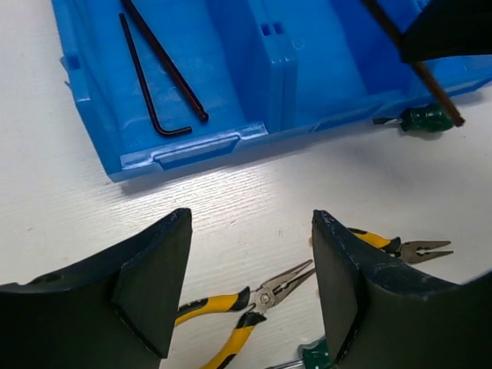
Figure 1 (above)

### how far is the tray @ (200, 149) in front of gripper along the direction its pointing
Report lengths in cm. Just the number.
12.6

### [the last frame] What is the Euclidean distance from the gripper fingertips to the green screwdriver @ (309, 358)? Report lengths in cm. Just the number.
21.8

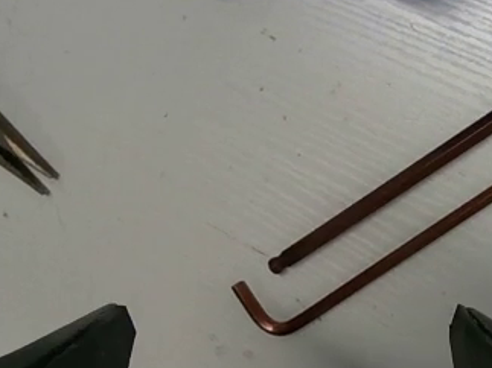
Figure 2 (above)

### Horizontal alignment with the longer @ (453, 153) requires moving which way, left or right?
right

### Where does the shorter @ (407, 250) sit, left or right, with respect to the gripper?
right

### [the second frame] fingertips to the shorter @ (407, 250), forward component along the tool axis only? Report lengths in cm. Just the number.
8.5

